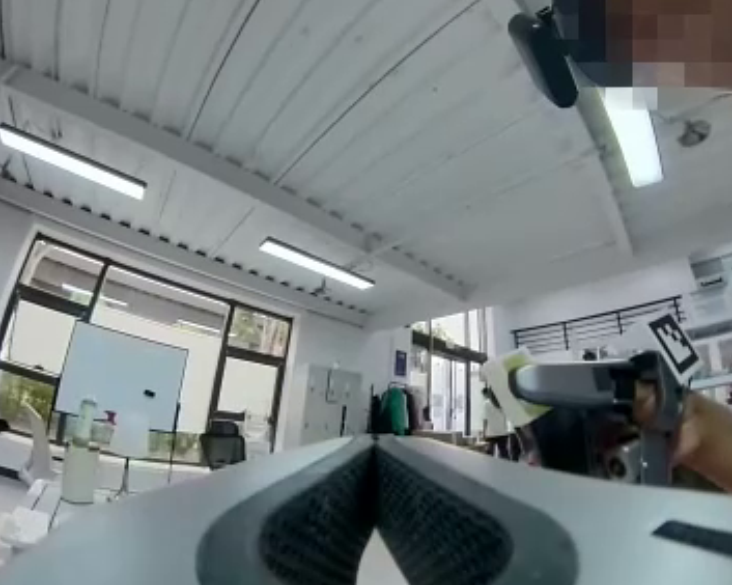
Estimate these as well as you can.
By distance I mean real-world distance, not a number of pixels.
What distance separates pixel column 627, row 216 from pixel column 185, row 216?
The Euclidean distance from pixel column 627, row 216 to pixel column 185, row 216 measures 4.09 m.

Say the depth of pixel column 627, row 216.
The z-distance from the camera to pixel column 627, row 216 is 2.17 m.

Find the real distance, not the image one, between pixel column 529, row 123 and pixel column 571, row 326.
A string stretched from pixel column 529, row 123 to pixel column 571, row 326 would measure 7.31 m.

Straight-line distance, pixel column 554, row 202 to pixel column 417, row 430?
The Euclidean distance from pixel column 554, row 202 to pixel column 417, row 430 measures 3.79 m.

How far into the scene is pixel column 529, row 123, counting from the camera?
Looking through the camera, pixel column 529, row 123 is about 1.61 m away.

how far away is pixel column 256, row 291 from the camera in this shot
Pixel column 256, row 291 appears at a camera distance of 4.05 m.

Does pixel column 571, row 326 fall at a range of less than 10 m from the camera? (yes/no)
yes

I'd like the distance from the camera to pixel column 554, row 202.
Looking through the camera, pixel column 554, row 202 is about 2.23 m away.

